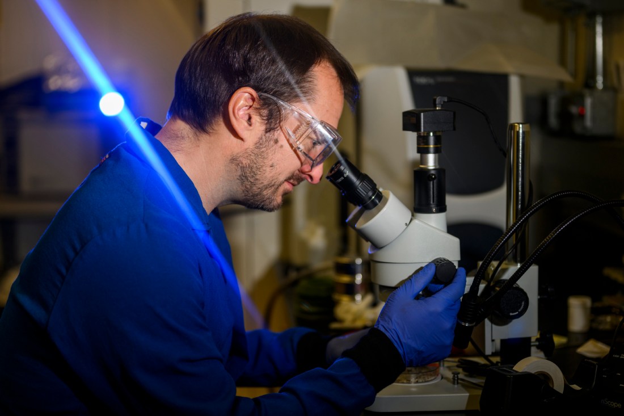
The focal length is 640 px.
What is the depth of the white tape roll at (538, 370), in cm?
98.0
